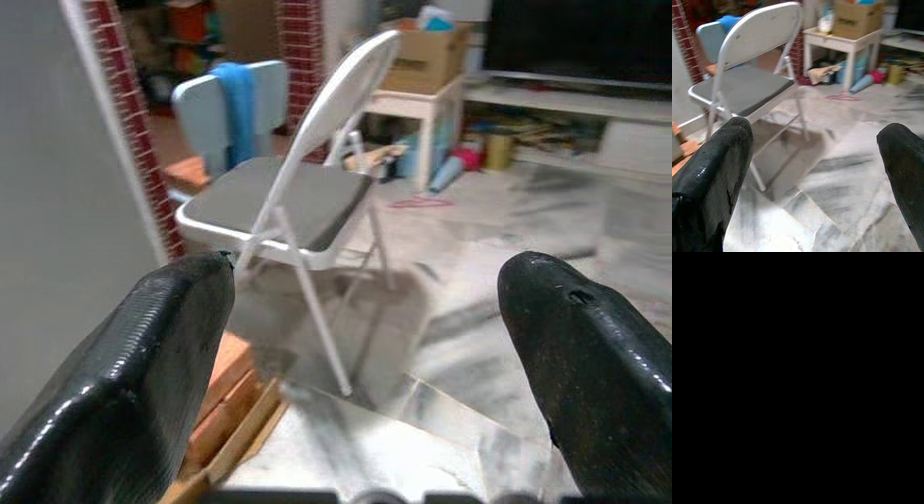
Input: How far is it from the pale blue chair at <272, 96> over to the surface at <595, 389>? Measure in metres.
Output: 1.194 m
Input: How much distance lies between the surface at <72, 364> and the surface at <205, 352>, point to point? Measure in metres.
Output: 0.028 m
Input: Depth of the pale blue chair at <272, 96> from the viewer? Measure in metres.
Output: 1.154 m
Input: The surface at <433, 394> and the surface at <210, 215>: distance? Measure in metres.
Output: 0.637 m
